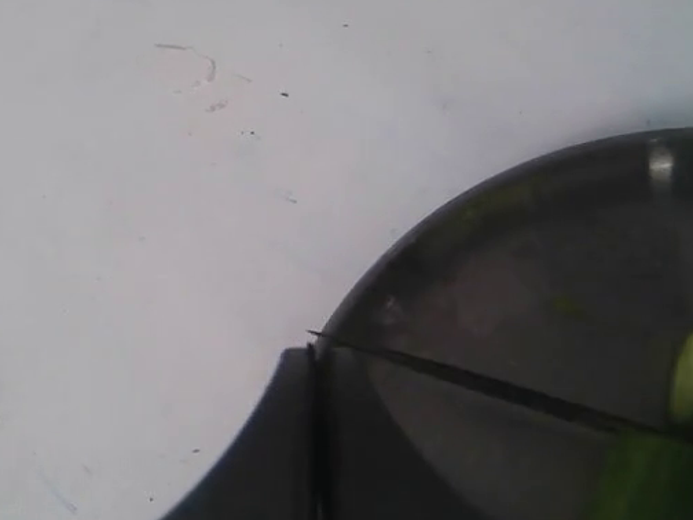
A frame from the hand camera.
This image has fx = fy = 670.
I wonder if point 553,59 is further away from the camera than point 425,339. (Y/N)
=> Y.
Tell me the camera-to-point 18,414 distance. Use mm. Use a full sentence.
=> In camera coordinates, point 18,414 has a depth of 234 mm.
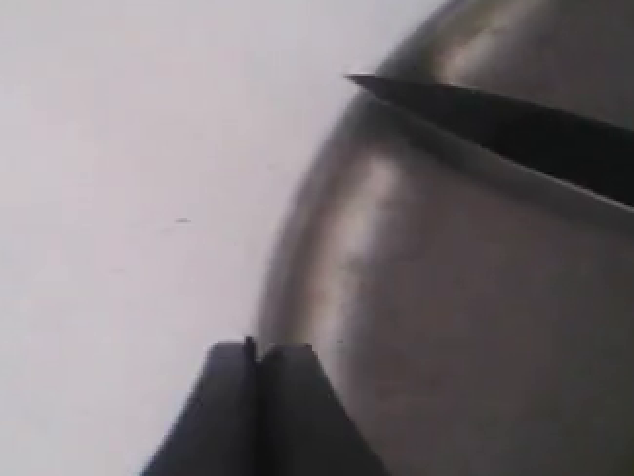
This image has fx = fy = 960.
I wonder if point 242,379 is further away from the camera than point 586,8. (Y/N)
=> N.
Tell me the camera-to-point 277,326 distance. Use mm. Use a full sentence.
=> In camera coordinates, point 277,326 has a depth of 221 mm.
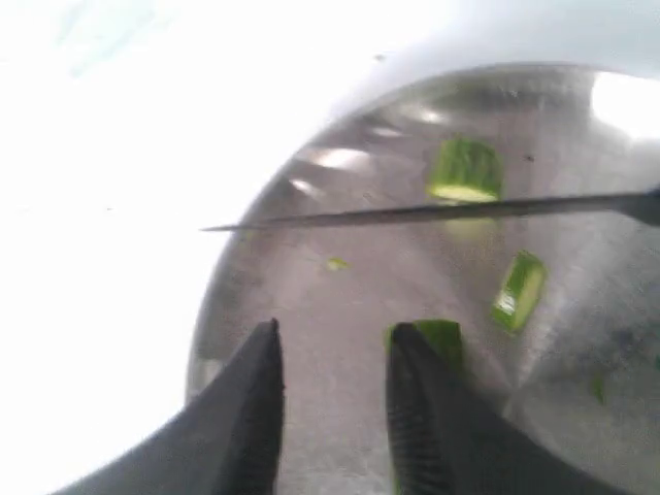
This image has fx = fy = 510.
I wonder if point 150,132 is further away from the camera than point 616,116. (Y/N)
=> Y.
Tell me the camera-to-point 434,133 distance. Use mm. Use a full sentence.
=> In camera coordinates, point 434,133 has a depth of 230 mm.
